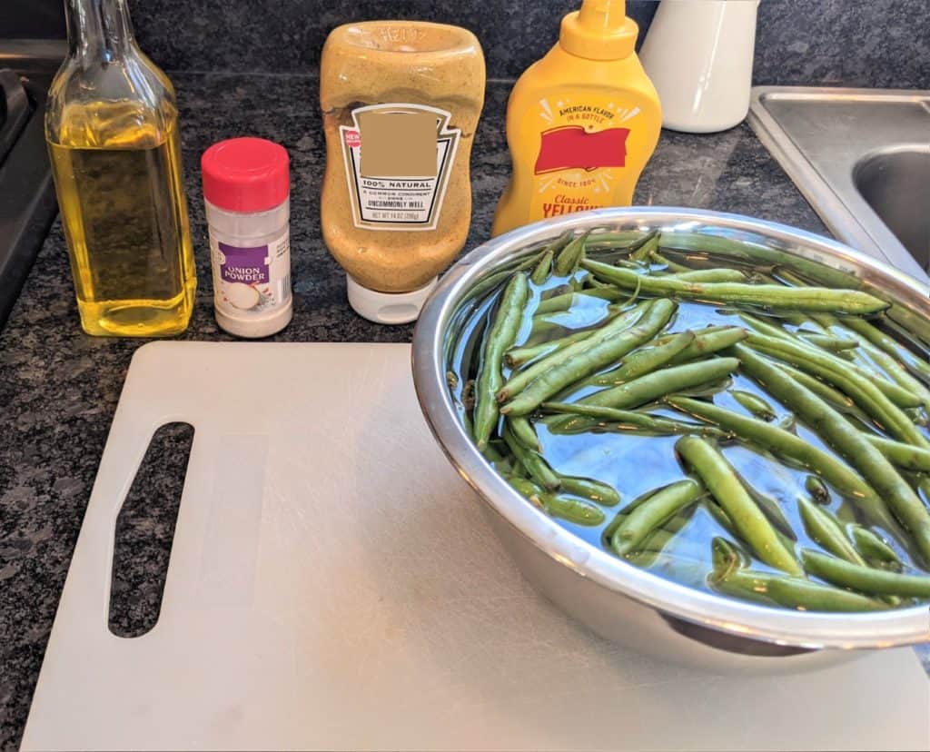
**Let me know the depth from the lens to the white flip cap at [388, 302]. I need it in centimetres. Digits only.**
75.4

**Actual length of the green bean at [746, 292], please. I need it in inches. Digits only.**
6.0

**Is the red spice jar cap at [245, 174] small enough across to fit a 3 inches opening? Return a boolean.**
true

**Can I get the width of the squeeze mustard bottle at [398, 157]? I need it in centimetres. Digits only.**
7.0

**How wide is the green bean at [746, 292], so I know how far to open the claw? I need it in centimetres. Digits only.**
1.0

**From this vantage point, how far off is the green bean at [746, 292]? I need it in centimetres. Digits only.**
69.5

